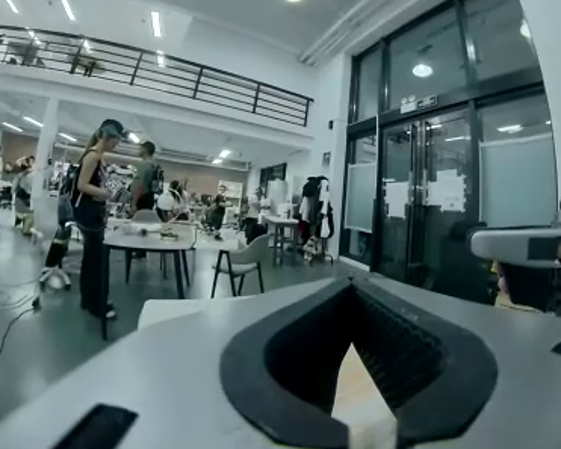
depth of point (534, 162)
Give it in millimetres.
1366 mm from the camera.

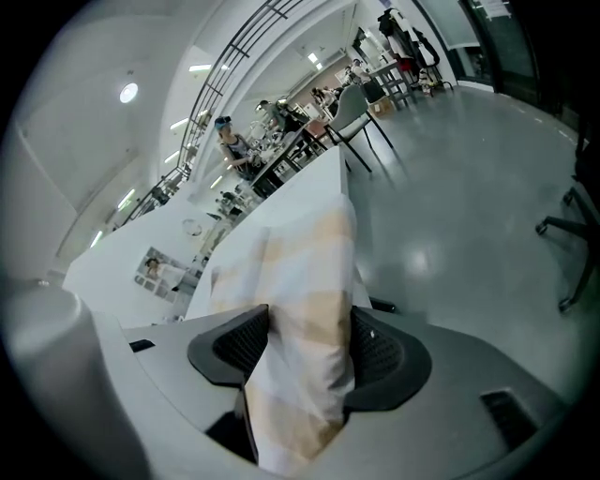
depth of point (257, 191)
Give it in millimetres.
1530 mm from the camera.

